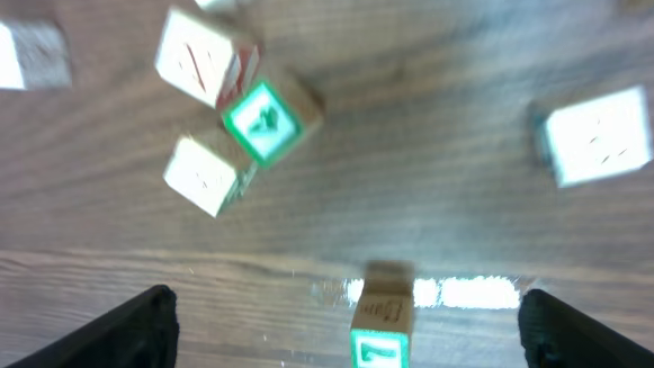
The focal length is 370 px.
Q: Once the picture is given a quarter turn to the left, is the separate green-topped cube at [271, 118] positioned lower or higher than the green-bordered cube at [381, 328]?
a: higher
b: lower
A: b
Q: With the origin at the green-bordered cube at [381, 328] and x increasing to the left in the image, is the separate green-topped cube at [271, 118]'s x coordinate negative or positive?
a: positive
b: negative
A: a
